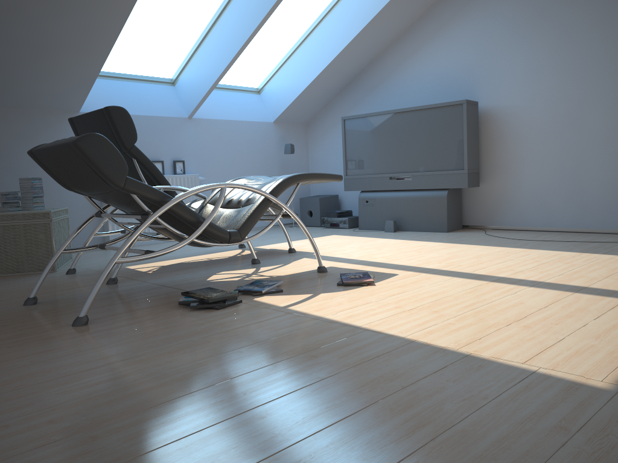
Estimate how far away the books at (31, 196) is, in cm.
477.0
